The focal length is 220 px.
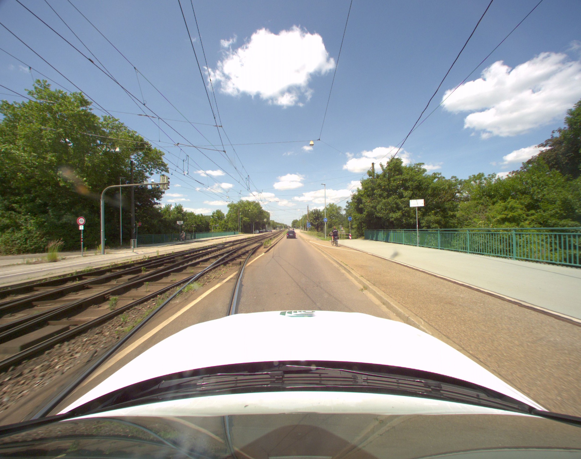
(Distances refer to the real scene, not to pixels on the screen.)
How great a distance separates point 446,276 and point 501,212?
15839 mm

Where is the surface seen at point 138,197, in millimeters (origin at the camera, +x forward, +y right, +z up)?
(32507, -23392, 4498)

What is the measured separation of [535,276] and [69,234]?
36263 mm

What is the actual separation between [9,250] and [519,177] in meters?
51.1

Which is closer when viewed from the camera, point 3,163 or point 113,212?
point 3,163

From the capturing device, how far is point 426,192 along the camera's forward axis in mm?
23640

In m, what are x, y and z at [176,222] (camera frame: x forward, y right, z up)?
(39.94, -21.77, 1.09)

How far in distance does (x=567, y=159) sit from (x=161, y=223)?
52098 mm

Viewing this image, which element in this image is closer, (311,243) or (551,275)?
(551,275)

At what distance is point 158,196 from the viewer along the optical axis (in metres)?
33.6

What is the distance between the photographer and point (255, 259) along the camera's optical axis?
36.2 feet

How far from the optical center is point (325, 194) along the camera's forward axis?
33.9 metres

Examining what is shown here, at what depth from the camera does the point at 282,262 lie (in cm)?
1013

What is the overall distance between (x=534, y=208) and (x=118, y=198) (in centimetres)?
4685

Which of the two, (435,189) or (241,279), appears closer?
(241,279)

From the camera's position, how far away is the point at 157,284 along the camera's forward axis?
22.7 feet

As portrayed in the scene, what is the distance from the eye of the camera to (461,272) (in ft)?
23.8

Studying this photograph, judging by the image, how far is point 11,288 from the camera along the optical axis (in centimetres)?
616

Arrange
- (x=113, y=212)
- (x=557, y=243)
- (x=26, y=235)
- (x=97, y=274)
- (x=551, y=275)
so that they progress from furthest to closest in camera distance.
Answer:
(x=113, y=212) → (x=26, y=235) → (x=557, y=243) → (x=97, y=274) → (x=551, y=275)

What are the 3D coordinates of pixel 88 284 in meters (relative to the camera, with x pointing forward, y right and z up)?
(6.79, -6.45, -1.75)

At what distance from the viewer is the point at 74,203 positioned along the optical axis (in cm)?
2639

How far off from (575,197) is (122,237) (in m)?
44.5

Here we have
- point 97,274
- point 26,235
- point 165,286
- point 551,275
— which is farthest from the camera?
point 26,235
